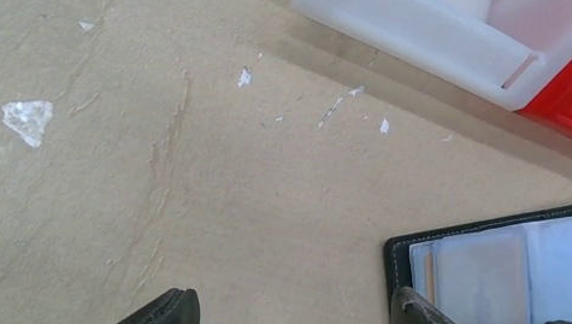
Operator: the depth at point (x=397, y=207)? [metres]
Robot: 0.249 m.
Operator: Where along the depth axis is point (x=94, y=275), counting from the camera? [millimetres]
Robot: 202 mm.
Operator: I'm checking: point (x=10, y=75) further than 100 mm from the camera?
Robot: Yep.
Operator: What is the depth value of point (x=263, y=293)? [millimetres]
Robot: 224 mm.
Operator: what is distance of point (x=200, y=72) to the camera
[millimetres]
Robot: 221 mm.
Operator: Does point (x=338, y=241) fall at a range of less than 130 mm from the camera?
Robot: Nope.
